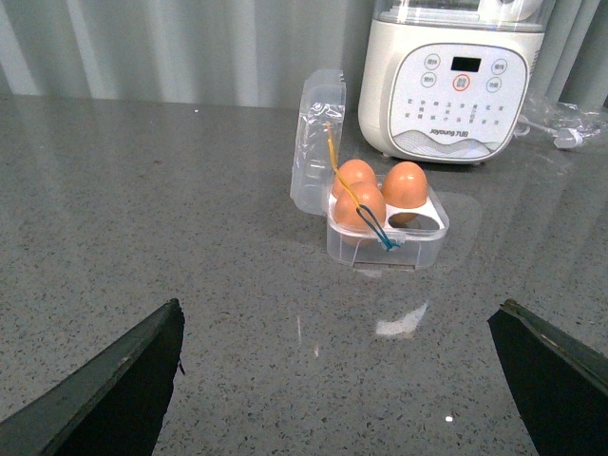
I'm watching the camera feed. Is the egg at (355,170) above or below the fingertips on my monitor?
Above
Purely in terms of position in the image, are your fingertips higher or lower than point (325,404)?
Higher
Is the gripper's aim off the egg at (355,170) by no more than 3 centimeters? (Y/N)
N
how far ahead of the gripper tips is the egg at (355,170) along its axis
About 23.5 centimeters
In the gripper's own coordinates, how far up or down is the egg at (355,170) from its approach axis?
4.8 centimeters down
